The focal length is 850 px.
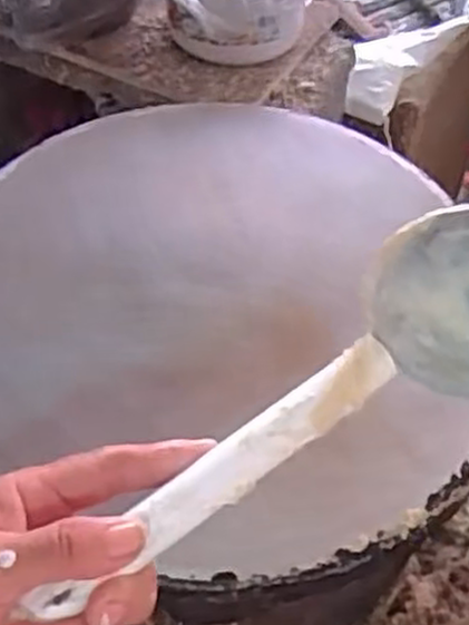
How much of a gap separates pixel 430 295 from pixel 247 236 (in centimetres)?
21.9

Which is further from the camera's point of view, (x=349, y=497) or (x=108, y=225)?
(x=108, y=225)

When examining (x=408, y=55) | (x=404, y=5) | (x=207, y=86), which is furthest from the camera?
(x=404, y=5)

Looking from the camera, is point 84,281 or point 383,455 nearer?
point 383,455

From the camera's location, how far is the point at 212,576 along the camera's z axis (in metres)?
0.470

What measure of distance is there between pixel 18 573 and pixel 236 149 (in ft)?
1.318

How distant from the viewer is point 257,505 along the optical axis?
0.484m

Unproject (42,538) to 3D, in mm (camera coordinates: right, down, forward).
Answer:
(-69, 81, 321)

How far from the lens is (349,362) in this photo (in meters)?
0.363

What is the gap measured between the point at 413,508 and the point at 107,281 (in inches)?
9.43

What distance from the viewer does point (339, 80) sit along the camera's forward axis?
83.3 cm

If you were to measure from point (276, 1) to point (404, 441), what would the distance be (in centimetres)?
43.1

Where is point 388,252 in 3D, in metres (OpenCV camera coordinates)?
(0.067, -0.026, 0.368)

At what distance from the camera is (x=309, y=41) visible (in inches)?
33.12

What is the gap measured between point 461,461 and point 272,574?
0.131 meters

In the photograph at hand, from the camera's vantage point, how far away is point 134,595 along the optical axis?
1.093ft

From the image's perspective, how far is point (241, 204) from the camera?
605 mm

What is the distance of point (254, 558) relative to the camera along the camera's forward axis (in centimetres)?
47.1

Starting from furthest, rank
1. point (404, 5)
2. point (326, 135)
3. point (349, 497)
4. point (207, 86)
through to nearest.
point (404, 5)
point (207, 86)
point (326, 135)
point (349, 497)

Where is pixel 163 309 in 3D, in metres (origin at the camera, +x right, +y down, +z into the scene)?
(-0.046, -0.003, 0.552)

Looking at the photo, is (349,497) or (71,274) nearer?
(349,497)

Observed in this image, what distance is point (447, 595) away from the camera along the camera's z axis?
0.921 meters
